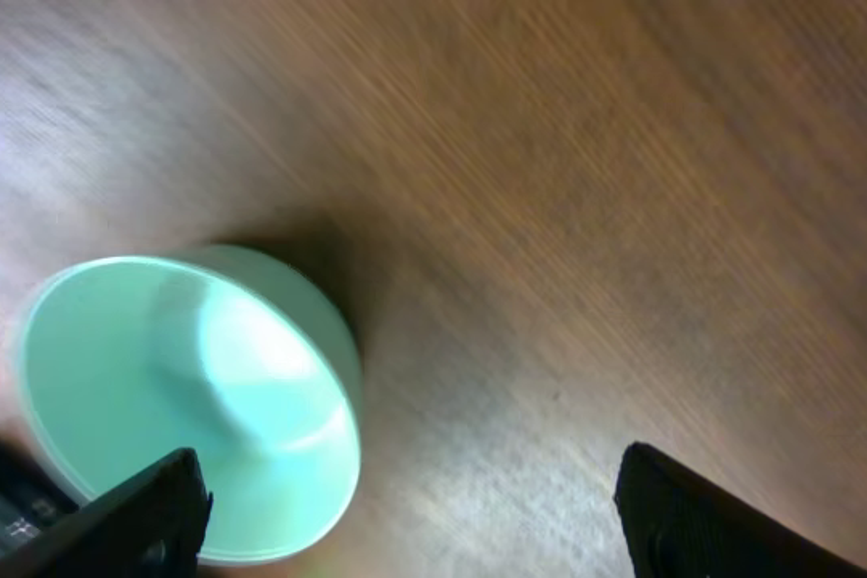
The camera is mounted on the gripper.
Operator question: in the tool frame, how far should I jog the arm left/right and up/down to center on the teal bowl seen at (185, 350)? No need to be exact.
10 centimetres to the left and 5 centimetres down
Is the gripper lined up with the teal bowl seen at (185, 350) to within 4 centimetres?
Nope
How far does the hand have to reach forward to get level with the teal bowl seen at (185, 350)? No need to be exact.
11 centimetres
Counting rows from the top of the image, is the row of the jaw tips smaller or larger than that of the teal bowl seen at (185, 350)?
Larger
